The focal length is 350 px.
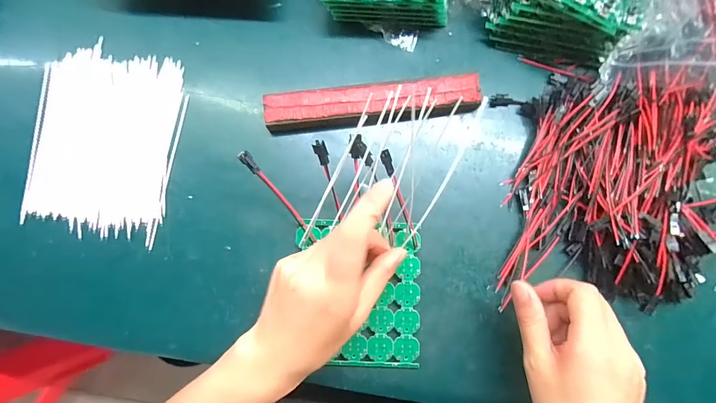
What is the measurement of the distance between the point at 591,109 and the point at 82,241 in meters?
0.46

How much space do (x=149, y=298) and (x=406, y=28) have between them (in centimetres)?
33.7

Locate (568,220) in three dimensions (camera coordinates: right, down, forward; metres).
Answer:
(0.188, 0.017, 0.315)

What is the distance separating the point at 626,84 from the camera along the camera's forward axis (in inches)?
11.55

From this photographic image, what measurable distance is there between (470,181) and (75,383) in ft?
3.90

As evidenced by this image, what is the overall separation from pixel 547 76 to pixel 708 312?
253 mm

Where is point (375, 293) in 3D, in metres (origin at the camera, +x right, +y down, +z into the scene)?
(0.013, 0.065, 0.251)

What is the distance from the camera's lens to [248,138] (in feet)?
1.08

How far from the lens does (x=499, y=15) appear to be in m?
0.32

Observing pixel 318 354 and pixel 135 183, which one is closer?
pixel 318 354

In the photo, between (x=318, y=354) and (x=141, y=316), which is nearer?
(x=318, y=354)

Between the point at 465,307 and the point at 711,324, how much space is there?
0.711 ft

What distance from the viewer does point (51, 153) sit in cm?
32.0

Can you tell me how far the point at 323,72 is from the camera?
1.122 feet

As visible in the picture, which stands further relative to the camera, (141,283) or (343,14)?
(343,14)

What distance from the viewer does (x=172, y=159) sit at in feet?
1.06

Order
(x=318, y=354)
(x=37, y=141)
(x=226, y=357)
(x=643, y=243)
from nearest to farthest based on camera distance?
(x=318, y=354) < (x=226, y=357) < (x=643, y=243) < (x=37, y=141)

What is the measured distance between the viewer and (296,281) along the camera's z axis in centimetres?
21.8

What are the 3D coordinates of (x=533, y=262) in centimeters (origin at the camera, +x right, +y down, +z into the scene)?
(15.6, 5.4, 31.3)

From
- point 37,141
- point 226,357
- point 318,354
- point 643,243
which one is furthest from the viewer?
point 37,141

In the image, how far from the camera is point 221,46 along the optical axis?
0.34 meters

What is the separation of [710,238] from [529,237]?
0.13 meters

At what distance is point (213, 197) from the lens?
31.6cm
